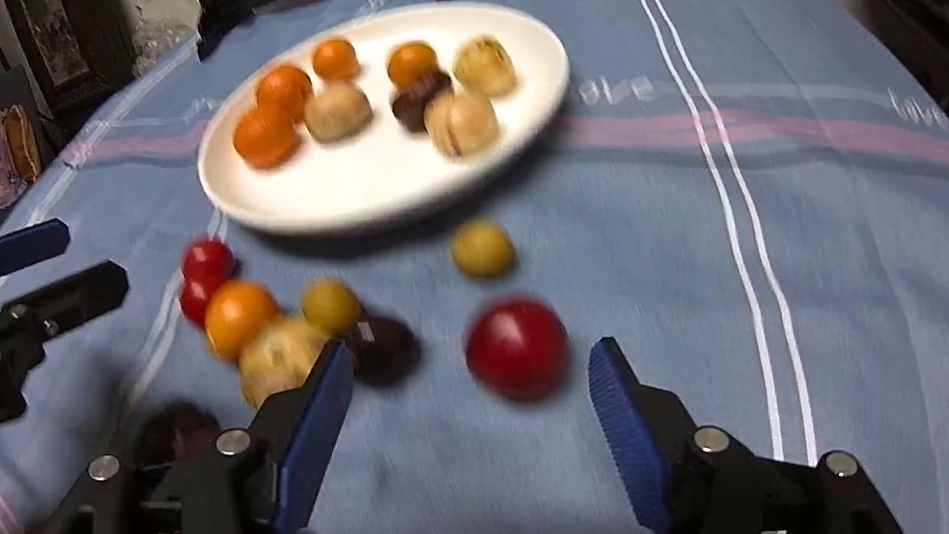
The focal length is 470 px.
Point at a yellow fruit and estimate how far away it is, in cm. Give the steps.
Position in the image: (481, 251)
Opposite edges: (470, 221), (493, 277)
Size in pixels = √((493 - 470)² + (277 - 221)²) = 61 px
Real size ≈ 2.7 cm
Depth = focal length × real size / size in pixels = 470 × 2.7 / 61 = 20.8 cm
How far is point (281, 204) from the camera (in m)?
0.273
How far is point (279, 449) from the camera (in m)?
0.073
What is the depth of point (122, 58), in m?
1.236
